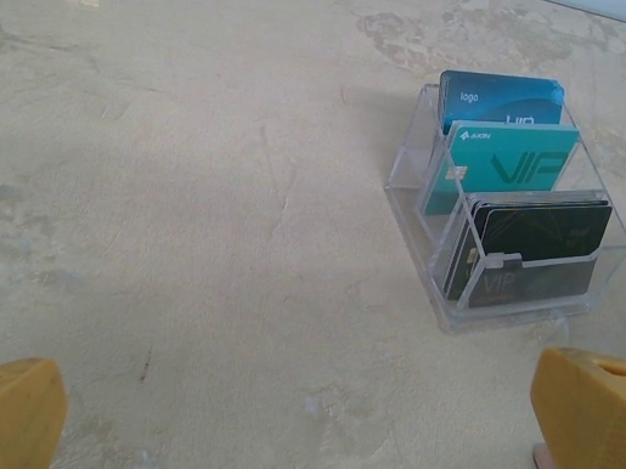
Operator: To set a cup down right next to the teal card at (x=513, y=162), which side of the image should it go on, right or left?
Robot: right
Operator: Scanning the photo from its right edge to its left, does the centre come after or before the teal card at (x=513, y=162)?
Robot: after
